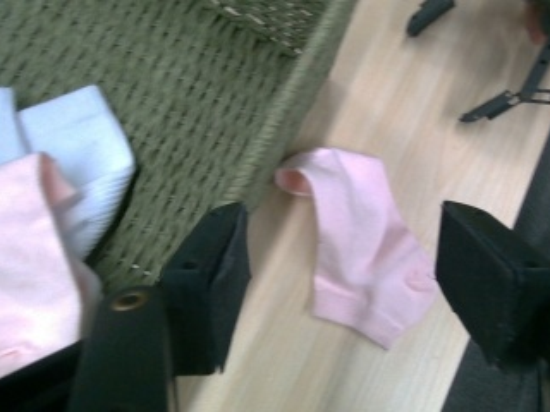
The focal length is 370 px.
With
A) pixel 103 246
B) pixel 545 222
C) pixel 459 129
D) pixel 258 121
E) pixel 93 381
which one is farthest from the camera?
pixel 545 222

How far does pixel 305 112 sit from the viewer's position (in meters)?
0.247

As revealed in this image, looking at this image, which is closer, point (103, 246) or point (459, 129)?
point (103, 246)

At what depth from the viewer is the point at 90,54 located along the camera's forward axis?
0.265 m

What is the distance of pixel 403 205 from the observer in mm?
278

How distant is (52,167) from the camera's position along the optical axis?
8.56 inches

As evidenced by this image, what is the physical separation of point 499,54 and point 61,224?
35.2 cm

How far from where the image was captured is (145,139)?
0.856 feet

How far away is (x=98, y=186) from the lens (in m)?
0.237

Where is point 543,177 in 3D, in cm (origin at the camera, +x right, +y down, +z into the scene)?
(28.0, -3.0, 36.3)

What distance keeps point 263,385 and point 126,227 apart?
0.139 m

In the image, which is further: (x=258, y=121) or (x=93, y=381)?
(x=258, y=121)

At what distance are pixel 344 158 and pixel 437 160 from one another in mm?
79

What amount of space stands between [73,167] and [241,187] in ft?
0.498

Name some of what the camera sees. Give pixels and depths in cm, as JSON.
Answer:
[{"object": "light blue sock", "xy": [73, 155], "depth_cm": 24.9}, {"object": "pink sock", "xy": [365, 249], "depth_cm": 27.0}]

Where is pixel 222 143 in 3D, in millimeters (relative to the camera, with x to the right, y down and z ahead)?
(-36, -44, 264)

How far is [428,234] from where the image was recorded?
10.93 inches

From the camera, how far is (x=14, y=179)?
20.6 cm
